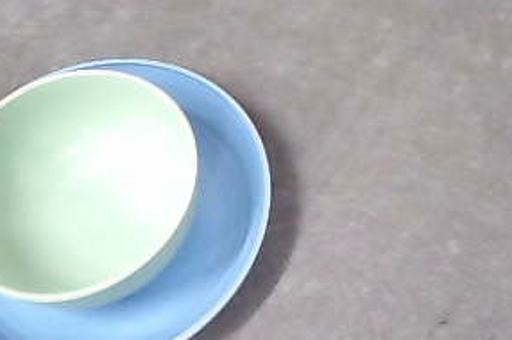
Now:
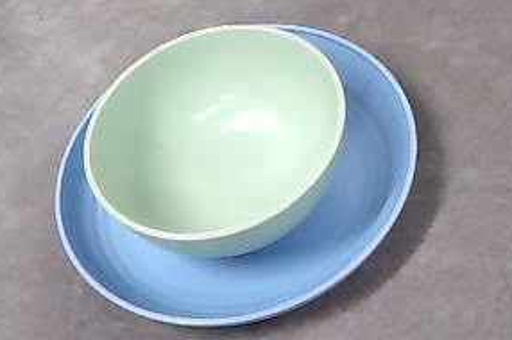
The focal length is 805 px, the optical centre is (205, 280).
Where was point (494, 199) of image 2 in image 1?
[347, 223]
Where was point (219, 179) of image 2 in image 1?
[85, 221]
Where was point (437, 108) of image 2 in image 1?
[290, 134]
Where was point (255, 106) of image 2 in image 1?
[113, 145]
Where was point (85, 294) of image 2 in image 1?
out of view
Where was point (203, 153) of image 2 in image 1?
[66, 195]
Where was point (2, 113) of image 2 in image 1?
out of view
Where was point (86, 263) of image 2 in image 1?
out of view
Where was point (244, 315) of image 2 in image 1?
out of view
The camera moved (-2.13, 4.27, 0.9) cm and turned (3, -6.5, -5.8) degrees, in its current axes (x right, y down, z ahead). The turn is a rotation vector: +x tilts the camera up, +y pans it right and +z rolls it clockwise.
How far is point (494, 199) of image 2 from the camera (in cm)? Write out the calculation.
Same point in image 1: (347, 223)
Lens distortion: small
Corrected for the turn = (347, 223) rotated by (-3, 6.5, 5.8) degrees = (446, 284)
Disparity in y = 284 - 199 = 85 px
Pixels from centre = 284 - 280 = 4 px
Depth = (focal length * move down - pixels from centre * move ahead) / disparity = (805 * 4.27 - 4 * 0.9) / 85 = (3437.35 - 3.6) / 85 = 3433.75 / 85 = 40.4 cm
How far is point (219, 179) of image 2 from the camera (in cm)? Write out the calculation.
Same point in image 1: (85, 221)
Lens distortion: small
Corrected for the turn = (85, 221) rotated by (-3, 6.5, 5.8) degrees = (182, 257)
Disparity in y = 257 - 179 = 78 px
Pixels from centre = 257 - 280 = -23 px
Depth = (focal length * move down - pixels from centre * move ahead) / disparity = (805 * 4.27 - (-23) * 0.9) / 78 = (3437.35 - (-20.7)) / 78 = 3458.05 / 78 = 44.3 cm
